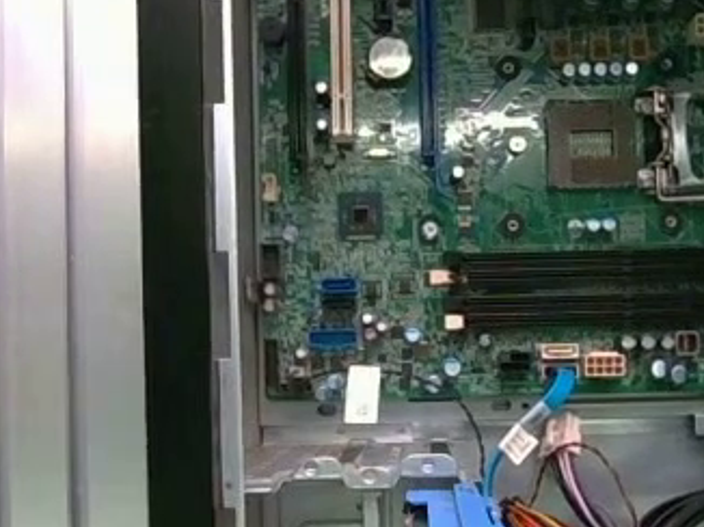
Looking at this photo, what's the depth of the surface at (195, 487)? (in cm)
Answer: 24.6 cm
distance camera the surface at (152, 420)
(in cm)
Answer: 24.9 cm
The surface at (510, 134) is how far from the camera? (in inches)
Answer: 16.0 in
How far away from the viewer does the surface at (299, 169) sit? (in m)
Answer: 0.411 m
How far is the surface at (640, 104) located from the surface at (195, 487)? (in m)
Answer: 0.276 m
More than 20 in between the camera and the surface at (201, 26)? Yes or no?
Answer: no
